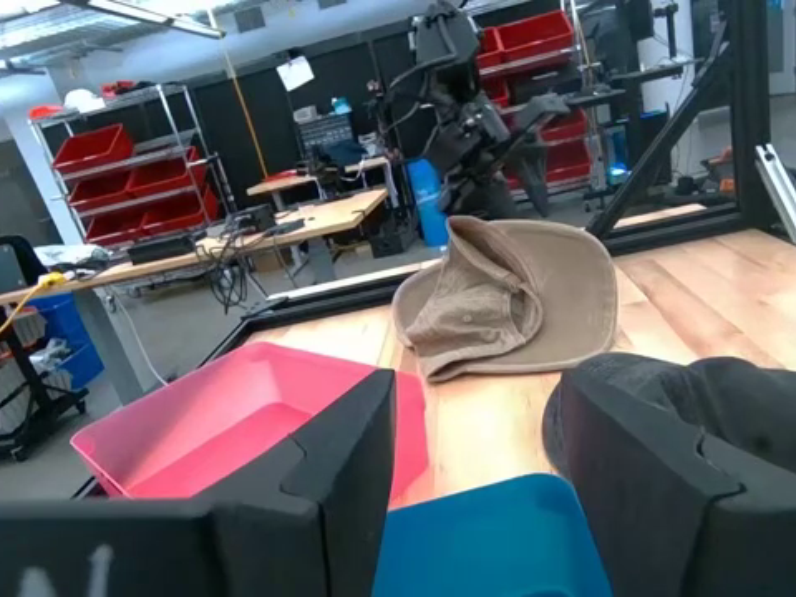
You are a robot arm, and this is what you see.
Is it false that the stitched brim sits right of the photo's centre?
no

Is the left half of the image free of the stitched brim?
yes

